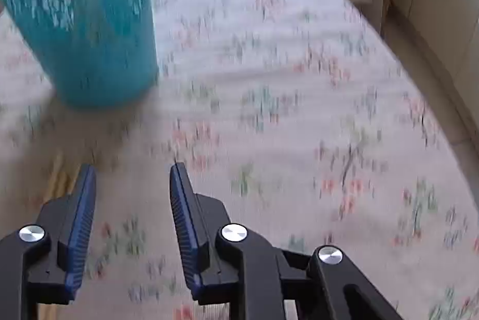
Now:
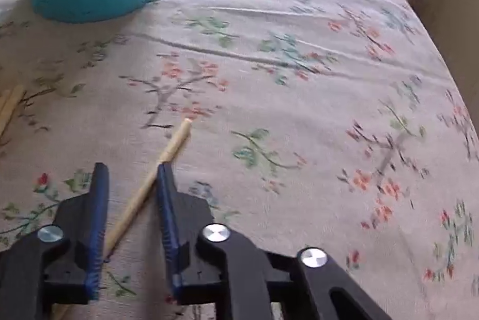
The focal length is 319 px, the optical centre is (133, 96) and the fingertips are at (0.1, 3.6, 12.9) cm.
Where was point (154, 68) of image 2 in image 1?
[166, 135]
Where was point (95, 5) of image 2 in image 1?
[113, 94]
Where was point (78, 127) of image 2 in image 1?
[121, 191]
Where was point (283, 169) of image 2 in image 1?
[267, 190]
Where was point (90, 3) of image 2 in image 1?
[108, 94]
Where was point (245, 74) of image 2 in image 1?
[233, 125]
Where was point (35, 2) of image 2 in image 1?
[66, 99]
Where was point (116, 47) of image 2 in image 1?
[135, 125]
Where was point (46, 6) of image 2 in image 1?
[75, 101]
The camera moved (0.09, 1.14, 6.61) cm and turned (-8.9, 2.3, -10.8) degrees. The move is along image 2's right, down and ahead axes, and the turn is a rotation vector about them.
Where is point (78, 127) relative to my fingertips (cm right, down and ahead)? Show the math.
Match in image 1: (121, 191)
Lens distortion: small
With the camera's turn undone = (121, 191) rotated by (8.9, -2.3, 10.8) degrees = (96, 135)
Parallax in x = 96 − 78 = 18 px
Pixels from centre = 96 − 133 = -37 px
Depth = (focal length × move right − pixels from centre × move ahead) ÷ parallax = (319 × 0.09 − (-37) × 6.61) ÷ 18 = (28.71 − (-244.57)) ÷ 18 = 273.28 ÷ 18 = 15.2 cm
Right of the camera = (x − centre x) × depth ÷ focal length = (78 − 133) × 15.2 ÷ 319 = -2.6 cm
Down from the camera = (y − centre y) × depth ÷ focal length = (127 − 96) × 15.2 ÷ 319 = 1.5 cm
Offset = (right, down, depth) − fingertips = (-2.6, 1.5, 15.2) − (0.1, 3.6, 12.9) = (-2.7, -2.1, 2.3) cm
If I closed now, would that point be between the fingertips? no
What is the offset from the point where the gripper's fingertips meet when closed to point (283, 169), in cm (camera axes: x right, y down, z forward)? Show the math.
Match in image 1: (267, 190)
Lens distortion: significant, but it mostly cancels in the depth
With the camera's turn undone = (267, 190) rotated by (8.9, -2.3, 10.8) degrees = (233, 158)
Parallax in x = 233 − 283 = -50 px
Pixels from centre = 233 − 133 = 100 px
Depth = (focal length × move right − pixels from centre × move ahead) ÷ parallax = (319 × 0.09 − 100 × 6.61) ÷ (-50) = (28.71 − 661) ÷ (-50) = -632.29 ÷ (-50) = 12.6 cm
Right of the camera ≈ 6.6 cm
Down from the camera ≈ 3.2 cm
Offset = (right, down, depth) − fingertips = (6.6, 3.2, 12.6) − (0.1, 3.6, 12.9) = (6.5, -0.4, -0.3) cm
If I closed now, would that point be between the fingertips? no
